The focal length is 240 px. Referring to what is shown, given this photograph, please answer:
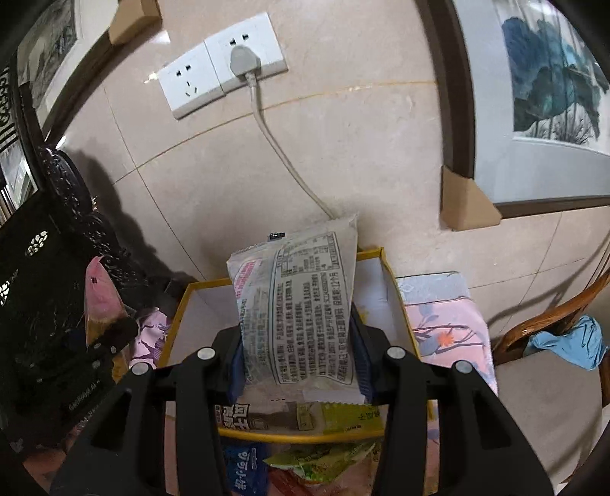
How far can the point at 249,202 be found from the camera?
346 millimetres

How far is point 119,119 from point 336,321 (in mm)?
436

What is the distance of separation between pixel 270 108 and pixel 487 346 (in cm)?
45.0

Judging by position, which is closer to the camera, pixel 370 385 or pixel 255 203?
pixel 370 385

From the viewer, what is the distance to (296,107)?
0.246 metres

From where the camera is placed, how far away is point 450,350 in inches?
10.76

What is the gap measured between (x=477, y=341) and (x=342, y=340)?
0.321m

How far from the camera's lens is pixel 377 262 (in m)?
0.318

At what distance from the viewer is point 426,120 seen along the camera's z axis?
0.229m

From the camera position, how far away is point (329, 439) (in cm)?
15.5

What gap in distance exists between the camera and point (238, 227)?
38.2 centimetres

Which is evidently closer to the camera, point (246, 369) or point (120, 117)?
point (246, 369)

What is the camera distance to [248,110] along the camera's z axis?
0.253 metres

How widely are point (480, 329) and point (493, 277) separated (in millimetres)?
187

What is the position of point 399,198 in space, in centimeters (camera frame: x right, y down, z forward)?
(13.9, -7.3, 31.0)

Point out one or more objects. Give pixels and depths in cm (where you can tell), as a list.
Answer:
- yellow-green packet (344, 415)
- blue cloth (571, 338)
- wooden chair (552, 316)
- pale grey snack packet (302, 306): 9.4 cm
- floral pink cloth (445, 324): 30.8 cm

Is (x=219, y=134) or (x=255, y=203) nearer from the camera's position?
(x=219, y=134)

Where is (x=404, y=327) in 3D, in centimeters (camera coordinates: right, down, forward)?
(11.1, 8.4, 22.9)
